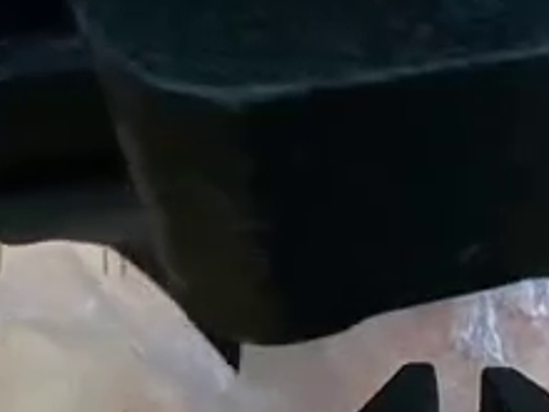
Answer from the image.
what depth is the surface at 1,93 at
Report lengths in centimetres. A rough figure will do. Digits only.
11
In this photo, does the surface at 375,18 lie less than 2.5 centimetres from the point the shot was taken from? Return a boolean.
false
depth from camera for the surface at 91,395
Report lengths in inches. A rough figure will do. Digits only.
8
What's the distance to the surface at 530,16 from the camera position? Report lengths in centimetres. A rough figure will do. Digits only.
6
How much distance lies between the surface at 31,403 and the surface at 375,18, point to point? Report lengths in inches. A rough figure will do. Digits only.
7
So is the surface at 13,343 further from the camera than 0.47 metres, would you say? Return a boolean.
false
